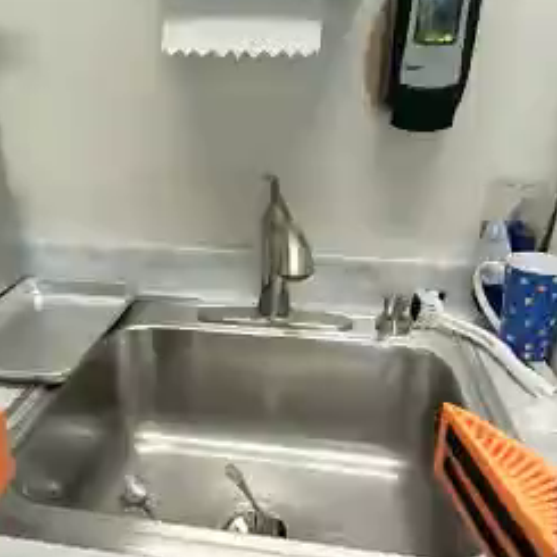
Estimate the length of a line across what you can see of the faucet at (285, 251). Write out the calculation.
True span ≈ 18.3 cm
Endpoints: (284, 319), (287, 206)
Span in pixels = √((287 - 284)² + (319 - 206)²) = 113 px
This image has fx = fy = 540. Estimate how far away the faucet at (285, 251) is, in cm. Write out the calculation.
Distance = focal length · true span / span in pixels = 540 · 18.3 / 113 = 87.5 cm
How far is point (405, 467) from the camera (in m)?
0.852
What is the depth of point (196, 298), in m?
0.996
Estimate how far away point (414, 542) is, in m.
0.735
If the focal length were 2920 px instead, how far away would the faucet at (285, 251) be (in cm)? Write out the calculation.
Distance = focal length · true span / span in pixels = 2920 · 18.3 / 113 = 472.9 cm
